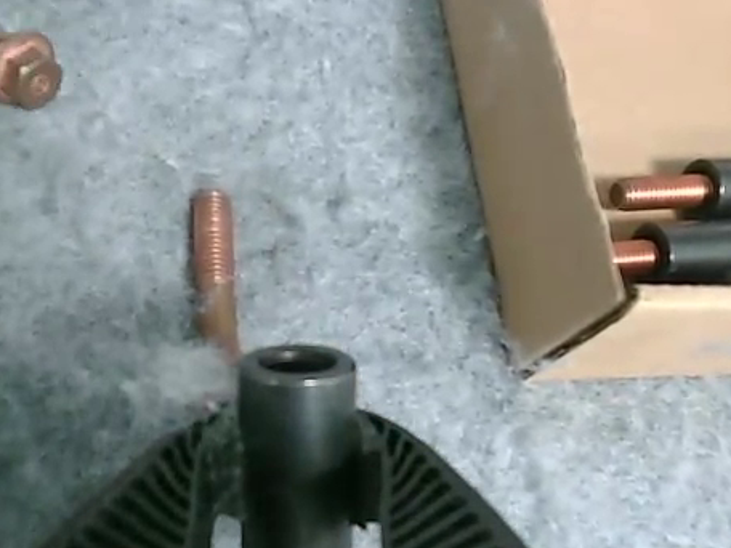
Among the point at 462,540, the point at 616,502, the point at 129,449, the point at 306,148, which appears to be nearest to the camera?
the point at 462,540

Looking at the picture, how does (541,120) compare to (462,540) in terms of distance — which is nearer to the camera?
(462,540)

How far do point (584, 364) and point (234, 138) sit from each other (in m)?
0.105

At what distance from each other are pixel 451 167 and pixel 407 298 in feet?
0.146

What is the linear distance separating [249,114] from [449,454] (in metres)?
0.103

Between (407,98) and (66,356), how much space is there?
0.118 m

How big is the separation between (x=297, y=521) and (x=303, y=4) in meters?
0.160

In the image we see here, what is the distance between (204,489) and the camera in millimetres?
103

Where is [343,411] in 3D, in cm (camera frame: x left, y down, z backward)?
(0.3, 2.2, -11.5)

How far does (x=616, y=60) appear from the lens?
236 millimetres

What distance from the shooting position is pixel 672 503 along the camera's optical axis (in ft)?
0.577

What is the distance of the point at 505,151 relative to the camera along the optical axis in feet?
0.612

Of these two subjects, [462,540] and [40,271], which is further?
[40,271]

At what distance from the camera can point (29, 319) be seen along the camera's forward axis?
0.515ft

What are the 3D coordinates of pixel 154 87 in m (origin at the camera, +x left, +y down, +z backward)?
(0.056, -0.050, -0.192)

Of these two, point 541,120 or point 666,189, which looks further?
point 666,189

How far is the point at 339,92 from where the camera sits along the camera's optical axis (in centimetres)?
20.7

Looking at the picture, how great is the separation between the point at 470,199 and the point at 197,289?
8.0 cm

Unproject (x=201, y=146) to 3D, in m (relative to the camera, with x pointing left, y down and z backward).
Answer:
(0.043, -0.033, -0.188)

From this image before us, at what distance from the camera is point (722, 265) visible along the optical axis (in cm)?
19.4

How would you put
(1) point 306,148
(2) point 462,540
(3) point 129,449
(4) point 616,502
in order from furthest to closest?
(1) point 306,148, (4) point 616,502, (3) point 129,449, (2) point 462,540

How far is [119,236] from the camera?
0.171 metres

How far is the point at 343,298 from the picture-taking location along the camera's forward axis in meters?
0.178
